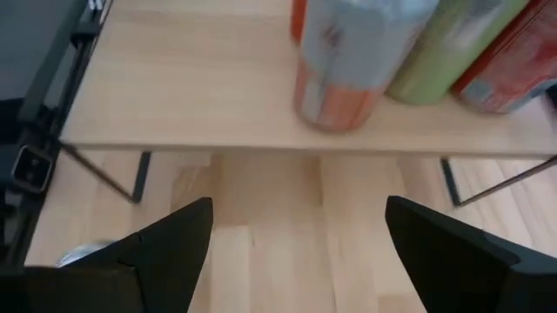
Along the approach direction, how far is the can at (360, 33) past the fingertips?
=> 5.5 centimeters
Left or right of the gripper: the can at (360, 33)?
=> right
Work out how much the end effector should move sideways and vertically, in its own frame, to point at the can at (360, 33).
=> 3.1 centimeters right; 6.4 centimeters up
